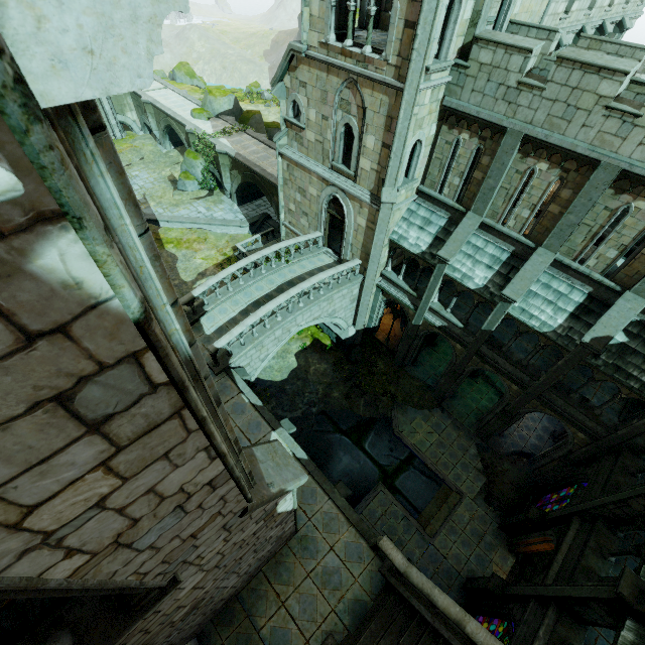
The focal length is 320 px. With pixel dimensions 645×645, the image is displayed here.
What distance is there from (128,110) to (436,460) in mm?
47304

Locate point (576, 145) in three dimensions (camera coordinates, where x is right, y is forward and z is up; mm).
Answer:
(8260, 10469, 5741)

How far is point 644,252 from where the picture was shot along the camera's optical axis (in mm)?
10766

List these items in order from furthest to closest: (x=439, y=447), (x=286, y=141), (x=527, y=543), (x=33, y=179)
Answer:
(x=439, y=447) > (x=286, y=141) > (x=527, y=543) > (x=33, y=179)

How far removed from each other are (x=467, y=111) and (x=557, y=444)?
1593 centimetres

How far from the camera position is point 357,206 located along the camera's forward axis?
1567cm

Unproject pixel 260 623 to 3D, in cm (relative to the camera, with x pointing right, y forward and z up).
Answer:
(-175, 909, -848)

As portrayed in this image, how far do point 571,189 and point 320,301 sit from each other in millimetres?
10793

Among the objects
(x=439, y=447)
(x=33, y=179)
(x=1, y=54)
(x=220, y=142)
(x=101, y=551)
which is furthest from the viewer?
(x=220, y=142)

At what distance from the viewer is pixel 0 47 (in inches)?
27.7

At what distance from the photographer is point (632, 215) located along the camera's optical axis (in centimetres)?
1052

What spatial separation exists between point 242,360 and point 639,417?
1613cm

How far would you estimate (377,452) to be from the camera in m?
18.7

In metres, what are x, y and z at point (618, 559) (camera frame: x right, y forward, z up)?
(10.16, 11.08, -8.15)

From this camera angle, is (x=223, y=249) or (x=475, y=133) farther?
(x=223, y=249)

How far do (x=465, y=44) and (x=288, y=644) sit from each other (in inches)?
787

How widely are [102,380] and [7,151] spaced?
937 millimetres

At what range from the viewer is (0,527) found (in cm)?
153

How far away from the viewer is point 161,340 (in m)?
1.53

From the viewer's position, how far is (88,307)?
117 centimetres

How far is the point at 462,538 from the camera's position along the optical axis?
16.0m

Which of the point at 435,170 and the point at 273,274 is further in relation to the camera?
the point at 273,274

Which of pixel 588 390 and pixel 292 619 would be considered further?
pixel 588 390
